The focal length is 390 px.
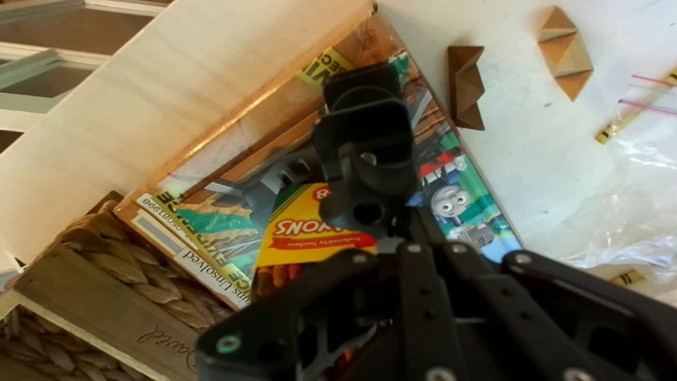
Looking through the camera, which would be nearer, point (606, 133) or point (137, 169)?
point (606, 133)

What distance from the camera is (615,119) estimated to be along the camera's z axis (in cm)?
29.4

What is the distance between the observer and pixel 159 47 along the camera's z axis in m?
0.290

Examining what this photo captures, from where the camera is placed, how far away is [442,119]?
251 mm

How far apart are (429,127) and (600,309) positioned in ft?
0.557

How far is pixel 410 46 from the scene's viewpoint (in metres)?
0.285

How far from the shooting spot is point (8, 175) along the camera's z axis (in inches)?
13.76

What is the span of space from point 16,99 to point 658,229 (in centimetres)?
65.8

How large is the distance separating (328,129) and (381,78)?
0.205ft

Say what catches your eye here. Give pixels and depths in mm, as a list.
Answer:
- clamp (365, 124): 183 mm

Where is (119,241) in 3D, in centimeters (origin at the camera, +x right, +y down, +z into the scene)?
(-18.3, 4.1, 32.0)

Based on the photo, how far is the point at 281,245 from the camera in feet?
0.723

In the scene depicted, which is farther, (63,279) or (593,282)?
(63,279)

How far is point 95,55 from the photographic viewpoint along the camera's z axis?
0.651 metres

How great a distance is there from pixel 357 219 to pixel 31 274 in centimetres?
23.2

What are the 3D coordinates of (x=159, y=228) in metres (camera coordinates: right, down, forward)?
(-0.146, 0.030, 0.312)

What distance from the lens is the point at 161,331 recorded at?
1.007 ft

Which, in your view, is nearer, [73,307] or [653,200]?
[73,307]
